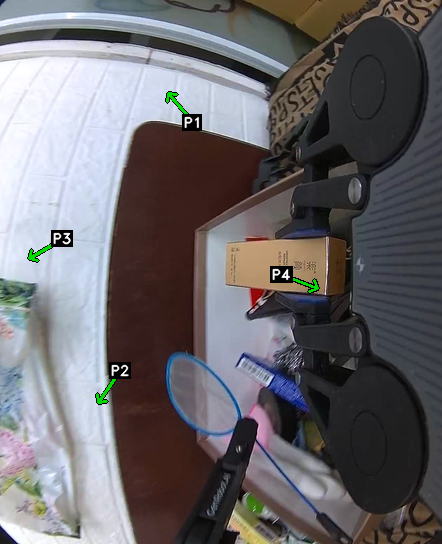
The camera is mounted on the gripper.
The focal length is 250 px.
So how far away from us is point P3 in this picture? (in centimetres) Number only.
28.0
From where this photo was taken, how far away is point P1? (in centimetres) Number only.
40.8
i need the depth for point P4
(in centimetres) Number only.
11.4
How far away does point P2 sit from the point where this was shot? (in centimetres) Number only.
29.0
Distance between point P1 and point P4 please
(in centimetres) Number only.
47.8
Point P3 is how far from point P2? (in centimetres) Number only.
22.3
